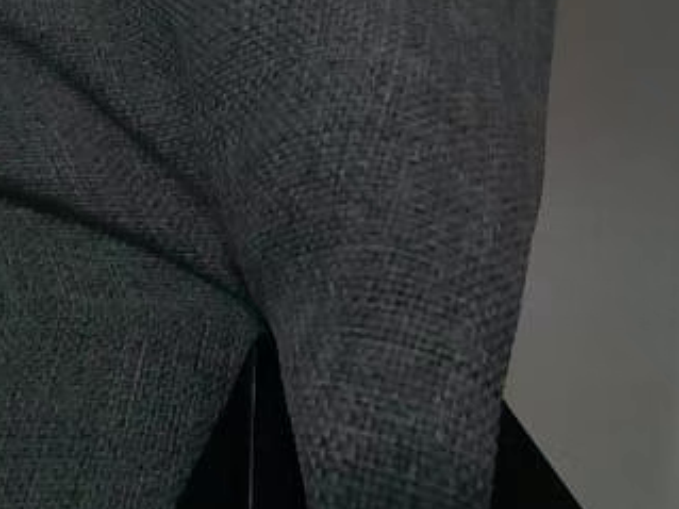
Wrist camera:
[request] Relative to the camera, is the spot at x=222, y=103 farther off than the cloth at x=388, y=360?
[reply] Yes.
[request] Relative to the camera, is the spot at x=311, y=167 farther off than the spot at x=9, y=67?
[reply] No.
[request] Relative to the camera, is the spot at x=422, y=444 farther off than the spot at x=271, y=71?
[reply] No.
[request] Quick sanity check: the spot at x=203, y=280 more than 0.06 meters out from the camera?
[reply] Yes.
